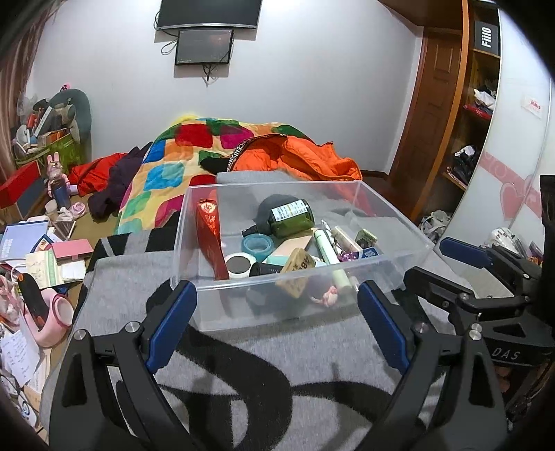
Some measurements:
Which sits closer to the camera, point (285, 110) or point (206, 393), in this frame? point (206, 393)
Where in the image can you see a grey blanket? (263, 350)
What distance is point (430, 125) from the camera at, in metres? 1.6m
